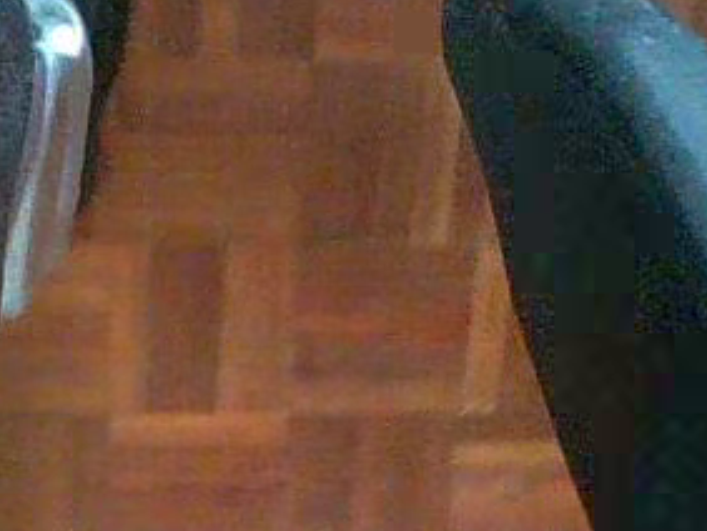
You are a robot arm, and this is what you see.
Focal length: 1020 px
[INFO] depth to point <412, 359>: 76.6 centimetres
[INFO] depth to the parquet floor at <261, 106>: 66.3 centimetres
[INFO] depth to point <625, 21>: 7.4 centimetres
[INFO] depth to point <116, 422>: 73.7 centimetres
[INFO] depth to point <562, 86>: 7.3 centimetres
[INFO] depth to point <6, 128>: 8.0 centimetres
